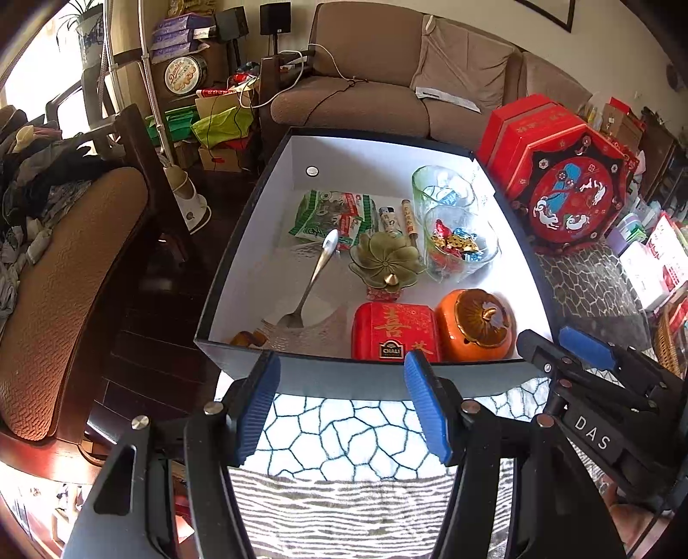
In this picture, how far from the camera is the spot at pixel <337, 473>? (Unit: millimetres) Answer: 200 millimeters
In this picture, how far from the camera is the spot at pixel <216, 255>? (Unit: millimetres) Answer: 868 millimeters
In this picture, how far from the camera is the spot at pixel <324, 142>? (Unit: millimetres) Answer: 351 millimeters
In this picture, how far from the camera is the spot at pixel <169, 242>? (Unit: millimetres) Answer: 739 millimeters
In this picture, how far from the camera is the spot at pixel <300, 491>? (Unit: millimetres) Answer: 187 millimeters
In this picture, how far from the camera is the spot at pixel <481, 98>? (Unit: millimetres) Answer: 972 millimeters
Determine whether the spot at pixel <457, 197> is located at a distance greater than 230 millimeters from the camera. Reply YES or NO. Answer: YES
